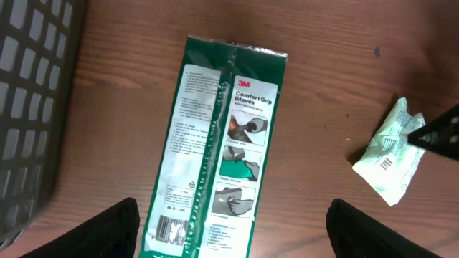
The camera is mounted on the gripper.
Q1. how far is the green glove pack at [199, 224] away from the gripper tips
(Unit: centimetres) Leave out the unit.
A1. 20.8

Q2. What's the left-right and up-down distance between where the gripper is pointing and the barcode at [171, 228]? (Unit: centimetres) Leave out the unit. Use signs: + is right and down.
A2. [-7.2, +15.7]

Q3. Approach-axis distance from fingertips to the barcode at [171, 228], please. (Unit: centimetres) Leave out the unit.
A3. 12.6

